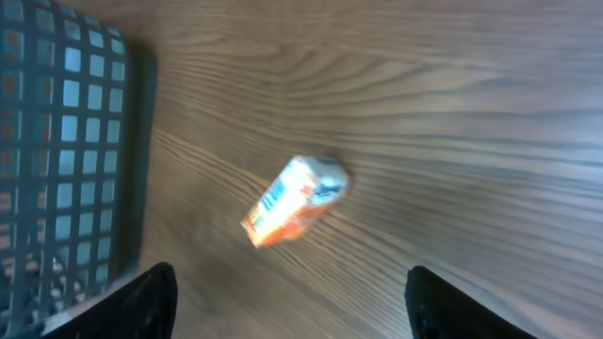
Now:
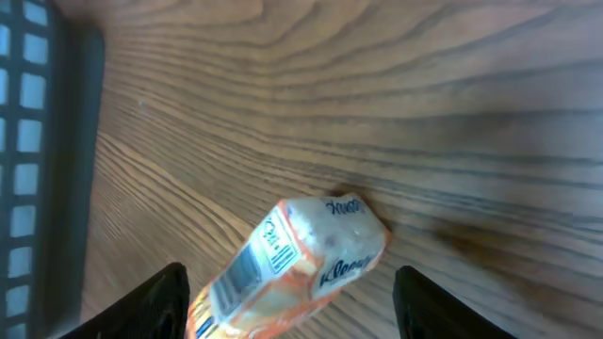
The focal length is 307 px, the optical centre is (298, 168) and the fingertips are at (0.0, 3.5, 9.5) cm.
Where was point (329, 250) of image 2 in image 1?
[317, 177]
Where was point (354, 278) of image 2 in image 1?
[334, 199]
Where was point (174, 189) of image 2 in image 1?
[219, 165]
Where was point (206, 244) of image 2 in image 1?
[243, 198]
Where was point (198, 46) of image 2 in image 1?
[233, 70]
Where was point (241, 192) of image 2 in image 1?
[266, 163]
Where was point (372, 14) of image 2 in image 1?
[341, 60]
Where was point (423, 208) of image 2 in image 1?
[370, 164]
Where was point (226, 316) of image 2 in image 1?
[269, 214]
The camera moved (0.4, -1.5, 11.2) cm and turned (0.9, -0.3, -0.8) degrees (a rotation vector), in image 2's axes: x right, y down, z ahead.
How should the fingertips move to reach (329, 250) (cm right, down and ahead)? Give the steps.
Same point in image 1: (317, 177)
Lens distortion: small
Corrected for the turn = (317, 177) rotated by (-0.9, 0.3, 0.8) degrees = (318, 182)
Disparity in y = 182 - 250 = -68 px
Pixels from centre = 182 - 168 = 14 px
Depth = (focal length × move down - pixels from centre × move ahead) / disparity = (307 × (-1.5) - 14 × 11.2) / (-68) = (-460.5 - 156.8) / (-68) = -617.3 / (-68) = 9.1 cm
Right of the camera = (x - centre x) × depth / focal length = (329 - 298) × 9.1 / 307 = 0.9 cm
Down from the camera = (y - centre y) × depth / focal length = (250 - 168) × 9.1 / 307 = 2.4 cm
Offset = (right, down, depth) - fingertips = (0.9, 2.4, 9.1) - (0.0, 3.5, 9.5) = (0.9, -1.1, -0.4) cm
Between the fingers? maybe
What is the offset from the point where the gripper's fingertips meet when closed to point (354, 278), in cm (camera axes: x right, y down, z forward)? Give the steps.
Same point in image 1: (334, 199)
Lens distortion: small
Corrected for the turn = (334, 199) rotated by (-0.9, 0.3, 0.8) degrees = (335, 204)
Disparity in y = 204 - 278 = -74 px
Pixels from centre = 204 - 168 = 36 px
Depth = (focal length × move down - pixels from centre × move ahead) / disparity = (307 × (-1.5) - 36 × 11.2) / (-74) = (-460.5 - 403.2) / (-74) = -863.7 / (-74) = 11.7 cm
Right of the camera = (x - centre x) × depth / focal length = (354 - 298) × 11.7 / 307 = 2.1 cm
Down from the camera = (y - centre y) × depth / focal length = (278 - 168) × 11.7 / 307 = 4.2 cm
Offset = (right, down, depth) - fingertips = (2.1, 4.2, 11.7) - (0.0, 3.5, 9.5) = (2.1, 0.7, 2.2) cm
Between the fingers? no
